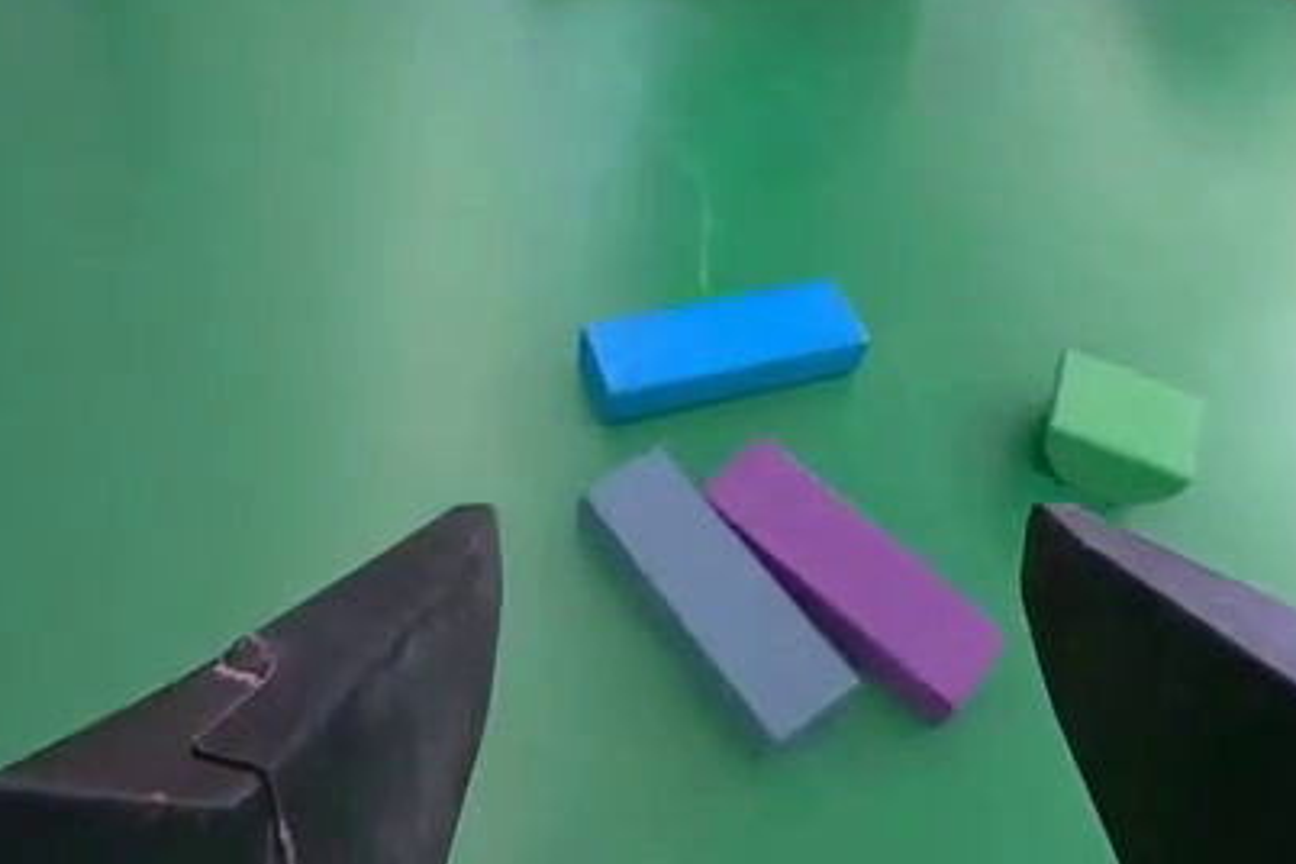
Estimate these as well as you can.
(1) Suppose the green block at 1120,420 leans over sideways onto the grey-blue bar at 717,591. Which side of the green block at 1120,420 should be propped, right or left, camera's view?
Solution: left
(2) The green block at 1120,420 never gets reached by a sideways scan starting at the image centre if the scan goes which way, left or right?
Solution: left
